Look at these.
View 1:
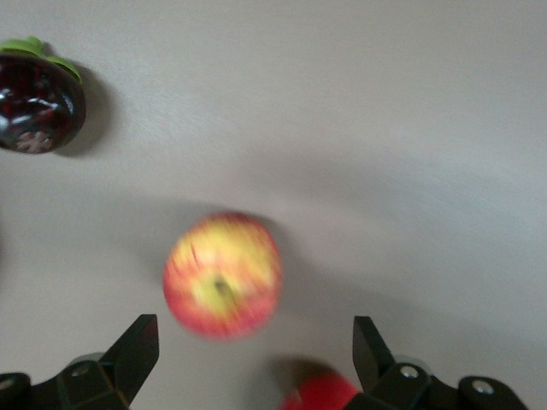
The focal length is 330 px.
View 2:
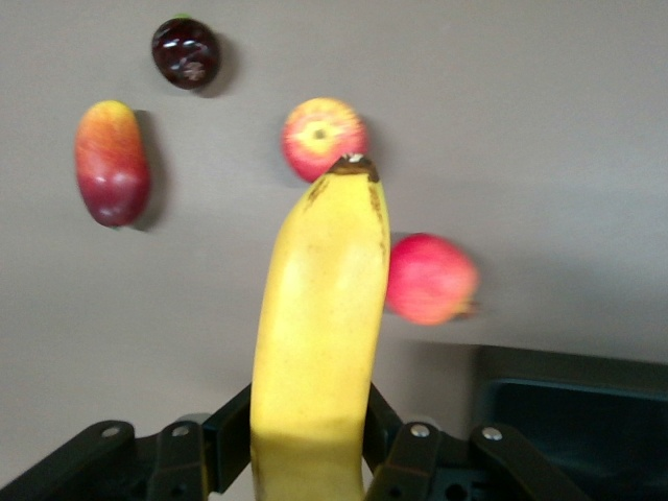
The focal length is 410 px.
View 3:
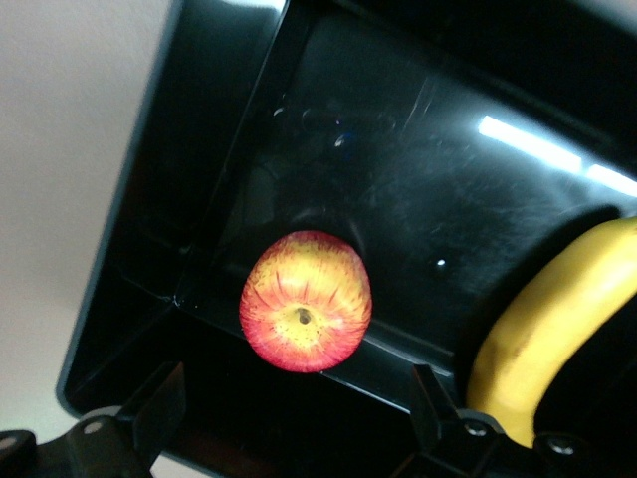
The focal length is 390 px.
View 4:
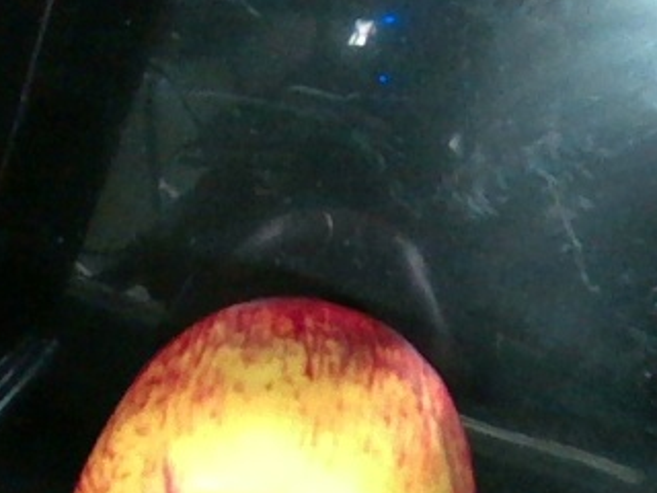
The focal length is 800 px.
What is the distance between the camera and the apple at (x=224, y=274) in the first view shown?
about 7.0 in

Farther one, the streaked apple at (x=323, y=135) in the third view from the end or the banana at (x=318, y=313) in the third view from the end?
the streaked apple

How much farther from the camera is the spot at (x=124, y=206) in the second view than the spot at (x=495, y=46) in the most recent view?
9.0 in

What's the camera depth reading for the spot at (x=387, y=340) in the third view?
about 10.5 in

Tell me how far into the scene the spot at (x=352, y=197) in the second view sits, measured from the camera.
about 4.6 in

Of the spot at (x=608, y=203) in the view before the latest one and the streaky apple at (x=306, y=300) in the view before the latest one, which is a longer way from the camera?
the spot at (x=608, y=203) in the view before the latest one

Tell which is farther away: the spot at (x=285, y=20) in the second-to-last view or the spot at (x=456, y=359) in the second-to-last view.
the spot at (x=456, y=359) in the second-to-last view

